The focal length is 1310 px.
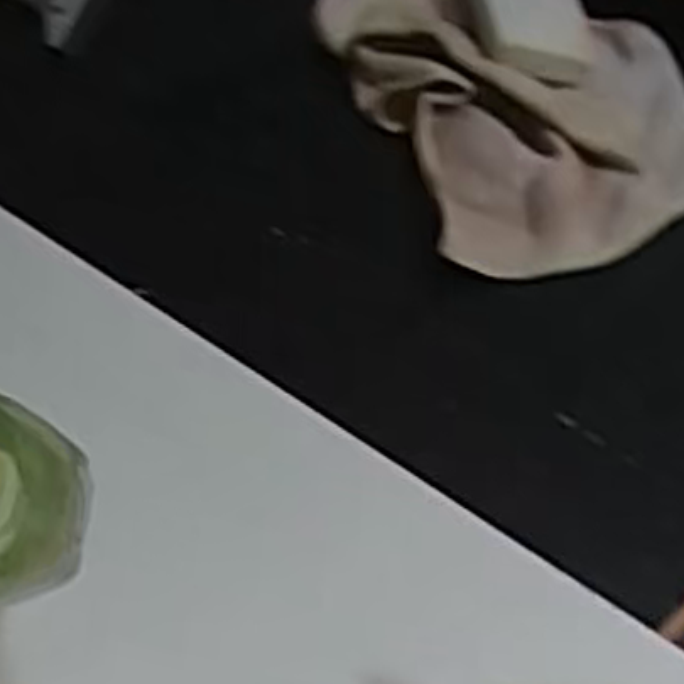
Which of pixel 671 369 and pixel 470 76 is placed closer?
pixel 671 369

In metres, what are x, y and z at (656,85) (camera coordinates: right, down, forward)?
(0.179, -0.145, 0.755)

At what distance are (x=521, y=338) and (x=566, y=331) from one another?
0.93 inches

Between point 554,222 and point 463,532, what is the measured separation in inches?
8.39

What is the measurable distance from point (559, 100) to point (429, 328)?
0.599 ft

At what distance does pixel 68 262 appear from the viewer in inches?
26.05

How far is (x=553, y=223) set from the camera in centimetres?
68.5

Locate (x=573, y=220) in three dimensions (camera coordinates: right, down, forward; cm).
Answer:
(12.0, -6.2, 68.2)

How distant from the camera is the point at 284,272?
2.292ft

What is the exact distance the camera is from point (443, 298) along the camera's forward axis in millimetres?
657

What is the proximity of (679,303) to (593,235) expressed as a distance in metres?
0.057

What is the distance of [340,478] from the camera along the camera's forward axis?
0.565 m

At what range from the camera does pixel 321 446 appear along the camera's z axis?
0.575m

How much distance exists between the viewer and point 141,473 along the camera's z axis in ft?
1.999

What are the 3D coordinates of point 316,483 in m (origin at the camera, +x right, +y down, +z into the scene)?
(-0.011, 0.062, 0.567)

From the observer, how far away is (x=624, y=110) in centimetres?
74.5

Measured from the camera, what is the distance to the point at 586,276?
0.667 meters

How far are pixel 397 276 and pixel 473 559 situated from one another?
0.184 m

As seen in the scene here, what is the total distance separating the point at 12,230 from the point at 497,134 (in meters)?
0.263
